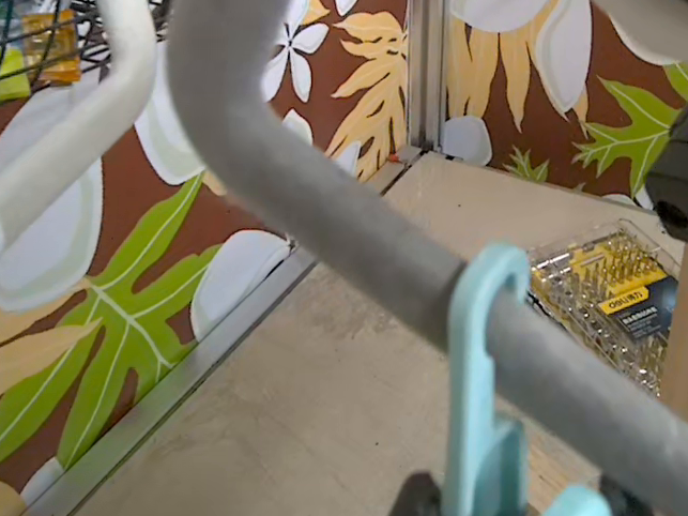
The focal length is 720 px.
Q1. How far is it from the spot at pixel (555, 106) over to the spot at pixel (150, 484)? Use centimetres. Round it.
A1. 48 centimetres

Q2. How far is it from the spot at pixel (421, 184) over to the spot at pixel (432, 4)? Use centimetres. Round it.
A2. 18 centimetres

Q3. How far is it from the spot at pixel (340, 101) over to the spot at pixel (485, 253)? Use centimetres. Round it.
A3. 59 centimetres

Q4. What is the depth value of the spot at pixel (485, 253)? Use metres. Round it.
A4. 0.08 metres

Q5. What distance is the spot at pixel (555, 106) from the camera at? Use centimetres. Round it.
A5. 71 centimetres

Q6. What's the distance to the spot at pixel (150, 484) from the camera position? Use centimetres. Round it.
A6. 47 centimetres

